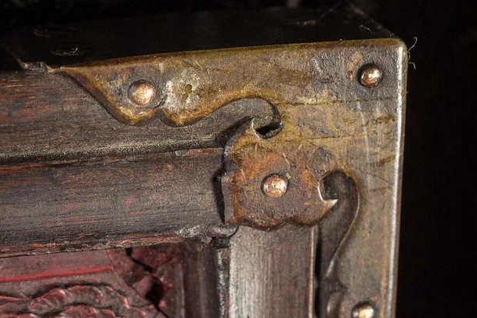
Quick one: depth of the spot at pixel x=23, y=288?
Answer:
approximately 282 mm
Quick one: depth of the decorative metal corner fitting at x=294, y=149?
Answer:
approximately 278 mm
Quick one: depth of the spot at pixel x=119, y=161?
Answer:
approximately 273 mm
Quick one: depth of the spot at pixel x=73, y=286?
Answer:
approximately 284 mm
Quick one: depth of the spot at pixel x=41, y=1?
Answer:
approximately 293 mm
